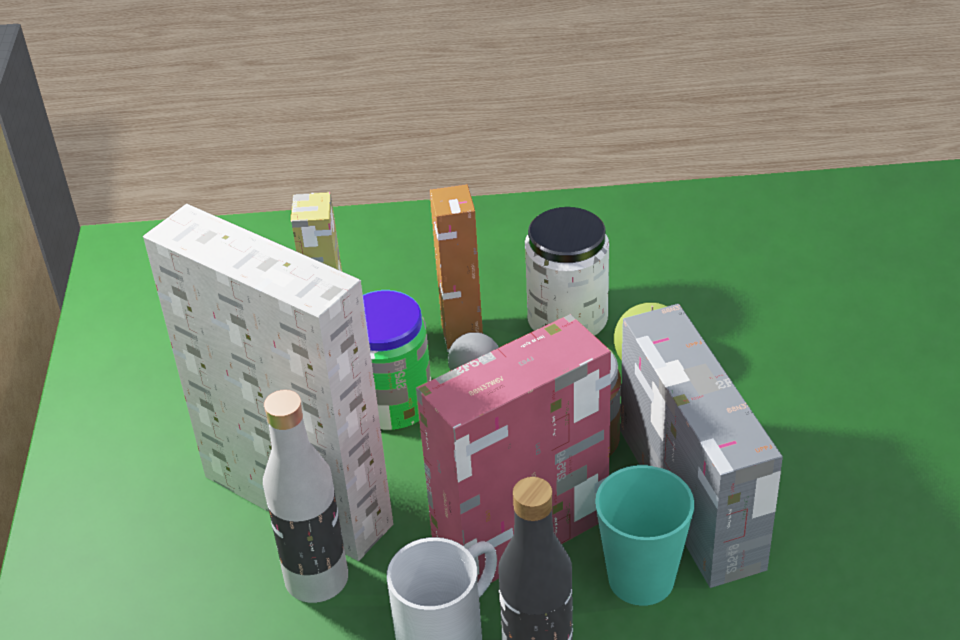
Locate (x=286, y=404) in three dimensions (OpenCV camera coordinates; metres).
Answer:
(-0.161, 0.070, 1.201)

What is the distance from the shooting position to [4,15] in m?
3.642

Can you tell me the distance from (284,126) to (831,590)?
214.8 cm

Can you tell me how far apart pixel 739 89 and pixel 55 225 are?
61.65 inches

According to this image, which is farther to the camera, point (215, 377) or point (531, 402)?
point (215, 377)

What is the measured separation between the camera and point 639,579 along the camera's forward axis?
128.2cm

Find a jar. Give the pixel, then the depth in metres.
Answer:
(567, 268), 1.505 metres

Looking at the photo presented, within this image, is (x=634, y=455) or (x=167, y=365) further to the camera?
(x=167, y=365)

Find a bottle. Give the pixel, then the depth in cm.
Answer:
(535,570), 114.7 cm

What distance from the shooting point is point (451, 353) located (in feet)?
4.965

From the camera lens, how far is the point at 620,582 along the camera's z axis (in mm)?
1299

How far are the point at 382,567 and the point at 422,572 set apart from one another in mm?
88

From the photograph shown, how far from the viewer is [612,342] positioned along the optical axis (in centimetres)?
157.8

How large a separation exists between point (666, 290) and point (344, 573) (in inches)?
20.63

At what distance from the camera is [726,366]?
154.1 centimetres

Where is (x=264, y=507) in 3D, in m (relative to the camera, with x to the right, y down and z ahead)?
(-0.212, 0.184, 1.418)

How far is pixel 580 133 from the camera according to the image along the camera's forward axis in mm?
3136

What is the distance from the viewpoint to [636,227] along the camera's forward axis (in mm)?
1726

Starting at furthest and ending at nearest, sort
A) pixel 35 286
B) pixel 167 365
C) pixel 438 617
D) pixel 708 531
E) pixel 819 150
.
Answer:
pixel 819 150 → pixel 35 286 → pixel 167 365 → pixel 708 531 → pixel 438 617
